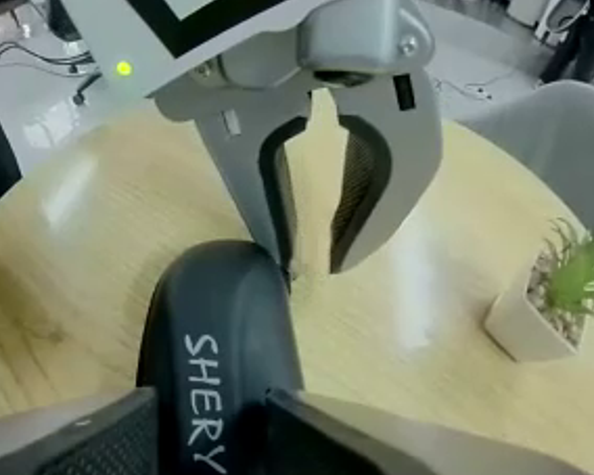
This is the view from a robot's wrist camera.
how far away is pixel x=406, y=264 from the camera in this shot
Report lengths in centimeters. 22.2cm.
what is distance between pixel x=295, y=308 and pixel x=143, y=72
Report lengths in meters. 0.147m.
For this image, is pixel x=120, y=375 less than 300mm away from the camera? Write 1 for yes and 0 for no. 1
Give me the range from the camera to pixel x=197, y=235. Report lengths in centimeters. 20.0cm.
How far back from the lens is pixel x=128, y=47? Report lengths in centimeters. 7.7cm.
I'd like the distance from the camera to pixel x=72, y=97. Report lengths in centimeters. 138.2cm.
